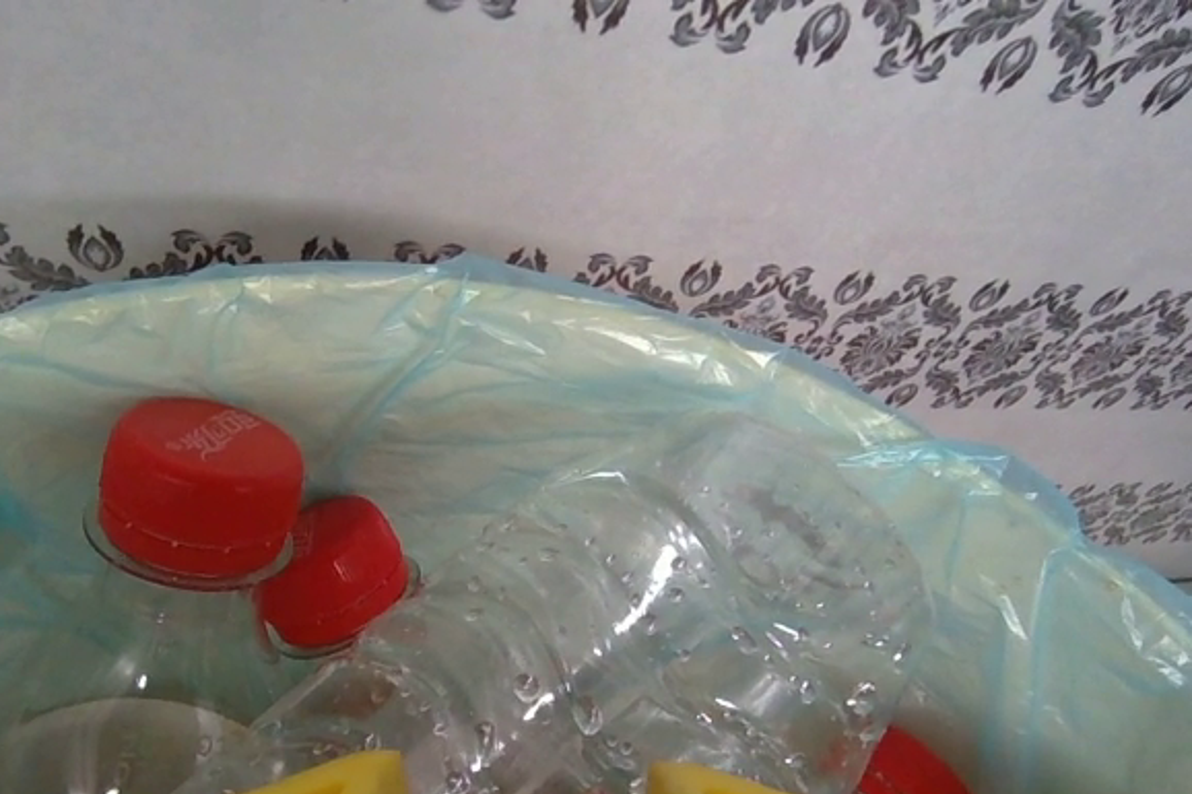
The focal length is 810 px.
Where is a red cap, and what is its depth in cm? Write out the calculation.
Pixel: (199, 475)
Edge pixels: (101, 466), (296, 509)
Size in pixels = √((296 − 101)² + (509 − 466)²) = 200 px
Actual size ≈ 2.9 cm
Distance from the camera = focal length × actual size / size in pixels = 810 × 2.9 / 200 = 11.7 cm
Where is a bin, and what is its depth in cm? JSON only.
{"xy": [434, 386], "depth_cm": 15.3}
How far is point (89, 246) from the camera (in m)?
0.21
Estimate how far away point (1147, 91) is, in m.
0.23
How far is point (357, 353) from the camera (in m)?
0.14
